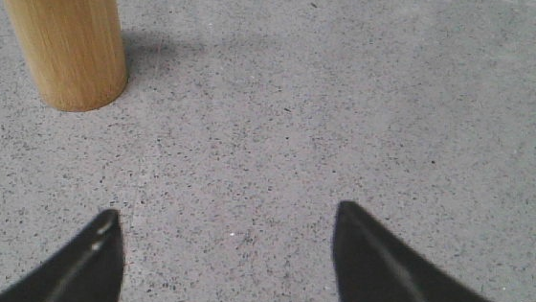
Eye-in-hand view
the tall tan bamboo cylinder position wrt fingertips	Left: 12.0cm, then up: 2.6cm, then forward: 23.6cm.
